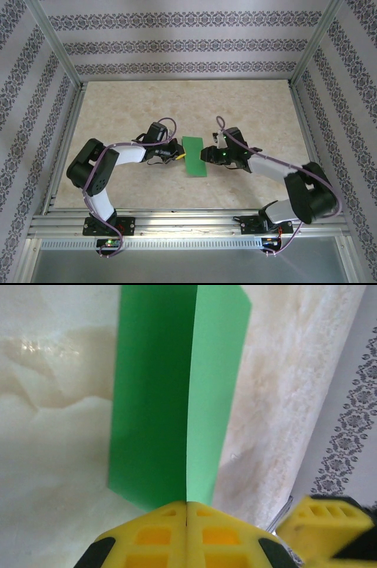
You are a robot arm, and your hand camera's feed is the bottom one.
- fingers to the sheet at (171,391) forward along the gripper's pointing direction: 2cm
